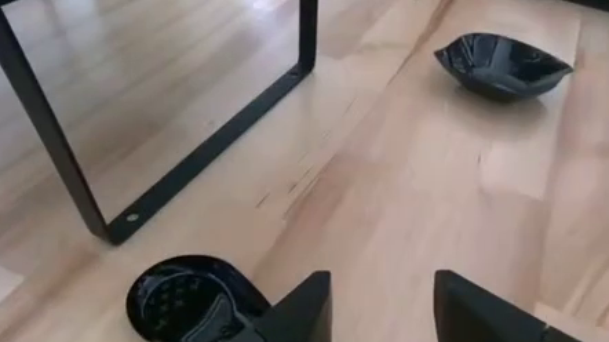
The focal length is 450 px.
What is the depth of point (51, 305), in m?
0.21
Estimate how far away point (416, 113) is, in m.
0.34
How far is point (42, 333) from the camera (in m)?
0.20
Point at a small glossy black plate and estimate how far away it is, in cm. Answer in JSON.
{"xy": [502, 68], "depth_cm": 36.0}
